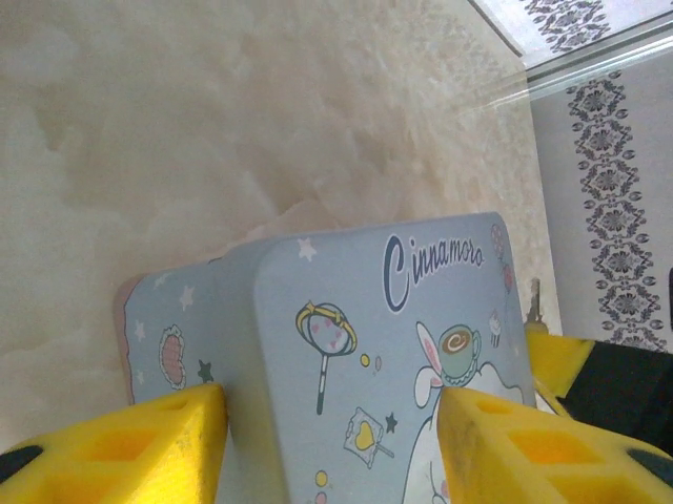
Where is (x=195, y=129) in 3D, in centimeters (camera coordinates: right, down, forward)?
(-5.5, -5.2, 17.0)

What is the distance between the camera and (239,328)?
0.084 m

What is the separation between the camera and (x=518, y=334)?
0.205 meters

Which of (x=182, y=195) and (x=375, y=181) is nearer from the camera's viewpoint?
(x=182, y=195)

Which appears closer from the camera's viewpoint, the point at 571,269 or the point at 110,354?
the point at 110,354

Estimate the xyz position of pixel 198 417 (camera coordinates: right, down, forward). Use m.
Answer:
(-0.024, 0.029, 0.074)

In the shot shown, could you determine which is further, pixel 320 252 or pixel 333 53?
pixel 333 53

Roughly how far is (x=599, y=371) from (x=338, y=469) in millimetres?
168

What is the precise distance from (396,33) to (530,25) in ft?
1.073

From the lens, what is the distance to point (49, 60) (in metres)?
0.132

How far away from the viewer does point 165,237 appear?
15.4cm

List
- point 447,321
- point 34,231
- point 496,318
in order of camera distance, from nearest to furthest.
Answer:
point 34,231
point 447,321
point 496,318

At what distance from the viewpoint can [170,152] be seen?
0.160m

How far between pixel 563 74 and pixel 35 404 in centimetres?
72.9

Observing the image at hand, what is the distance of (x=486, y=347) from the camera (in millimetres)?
172

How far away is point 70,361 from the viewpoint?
0.414 ft

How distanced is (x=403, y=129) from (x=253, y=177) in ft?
0.498

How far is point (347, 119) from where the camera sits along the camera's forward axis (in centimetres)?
25.1

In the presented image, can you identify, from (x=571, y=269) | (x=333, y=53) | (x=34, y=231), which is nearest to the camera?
(x=34, y=231)

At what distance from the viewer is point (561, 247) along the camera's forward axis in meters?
0.630

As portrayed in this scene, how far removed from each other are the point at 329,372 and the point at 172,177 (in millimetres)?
106

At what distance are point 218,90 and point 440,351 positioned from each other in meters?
0.142

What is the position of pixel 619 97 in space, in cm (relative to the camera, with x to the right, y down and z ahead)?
(41.5, -22.7, 58.5)
